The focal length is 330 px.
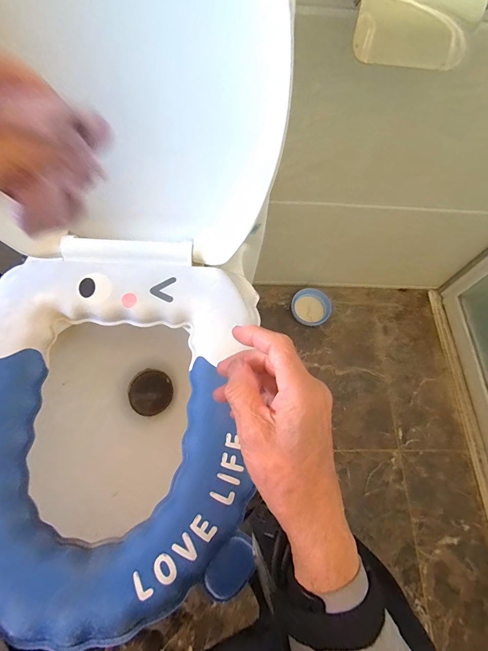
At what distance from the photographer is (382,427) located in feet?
2.609

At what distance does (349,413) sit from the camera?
2.659 feet

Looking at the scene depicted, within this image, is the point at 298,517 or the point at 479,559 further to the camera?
the point at 479,559

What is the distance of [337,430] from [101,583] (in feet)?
1.998

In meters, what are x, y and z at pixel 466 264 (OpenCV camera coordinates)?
(0.560, -0.154, 0.822)

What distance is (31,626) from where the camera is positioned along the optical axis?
0.986 ft

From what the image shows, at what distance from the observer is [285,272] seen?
0.884m

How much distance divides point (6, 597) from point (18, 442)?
0.468 ft

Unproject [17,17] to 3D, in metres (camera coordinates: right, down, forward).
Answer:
(-0.205, -0.278, 0.296)

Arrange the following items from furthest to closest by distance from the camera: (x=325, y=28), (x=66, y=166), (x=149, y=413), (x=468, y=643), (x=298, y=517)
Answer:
(x=468, y=643) → (x=149, y=413) → (x=325, y=28) → (x=66, y=166) → (x=298, y=517)

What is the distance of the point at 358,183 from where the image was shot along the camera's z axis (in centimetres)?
61.6

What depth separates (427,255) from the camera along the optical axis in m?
0.804

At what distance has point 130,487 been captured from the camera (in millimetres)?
488

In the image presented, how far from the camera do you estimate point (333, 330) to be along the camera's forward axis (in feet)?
2.917

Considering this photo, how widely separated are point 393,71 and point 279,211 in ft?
0.928

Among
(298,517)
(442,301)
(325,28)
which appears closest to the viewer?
(298,517)

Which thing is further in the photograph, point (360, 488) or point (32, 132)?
point (360, 488)

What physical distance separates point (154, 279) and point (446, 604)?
879 millimetres

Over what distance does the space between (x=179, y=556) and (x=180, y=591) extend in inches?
1.28

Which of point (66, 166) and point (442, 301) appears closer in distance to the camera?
point (66, 166)

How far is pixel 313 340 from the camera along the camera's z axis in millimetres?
884

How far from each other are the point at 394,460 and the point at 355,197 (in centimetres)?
59.6

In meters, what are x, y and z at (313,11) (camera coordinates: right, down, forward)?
(0.084, -0.377, 0.394)
